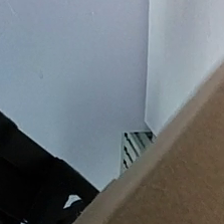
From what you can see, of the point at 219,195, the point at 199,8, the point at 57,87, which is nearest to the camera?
the point at 219,195

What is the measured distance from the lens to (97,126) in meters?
0.580

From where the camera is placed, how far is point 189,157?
0.081m

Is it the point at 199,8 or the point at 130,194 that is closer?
the point at 130,194

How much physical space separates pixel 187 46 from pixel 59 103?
9.51 inches

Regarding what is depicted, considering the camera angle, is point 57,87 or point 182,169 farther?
point 57,87

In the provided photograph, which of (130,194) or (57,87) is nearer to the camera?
(130,194)

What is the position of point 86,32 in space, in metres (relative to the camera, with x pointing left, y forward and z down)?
(0.037, 0.514, -0.120)

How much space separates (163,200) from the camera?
0.077 meters

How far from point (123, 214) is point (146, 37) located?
485 mm

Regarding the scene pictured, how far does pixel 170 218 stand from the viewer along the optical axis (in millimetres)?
75

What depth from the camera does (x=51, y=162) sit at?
0.209 meters

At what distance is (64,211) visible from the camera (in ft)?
0.636

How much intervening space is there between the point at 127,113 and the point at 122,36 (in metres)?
0.132

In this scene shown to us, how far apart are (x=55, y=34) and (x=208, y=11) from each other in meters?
0.252

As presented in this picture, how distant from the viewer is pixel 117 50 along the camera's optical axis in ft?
1.759

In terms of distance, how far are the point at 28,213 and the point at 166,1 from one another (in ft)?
1.108

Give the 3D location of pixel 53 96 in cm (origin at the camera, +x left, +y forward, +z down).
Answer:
(9.2, 54.2, -2.4)

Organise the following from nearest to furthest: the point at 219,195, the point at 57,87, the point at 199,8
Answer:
the point at 219,195 < the point at 199,8 < the point at 57,87

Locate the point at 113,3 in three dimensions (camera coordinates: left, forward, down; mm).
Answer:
(-5, 506, -164)

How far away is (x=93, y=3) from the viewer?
500 mm

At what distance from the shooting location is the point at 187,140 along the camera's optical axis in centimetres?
8.2
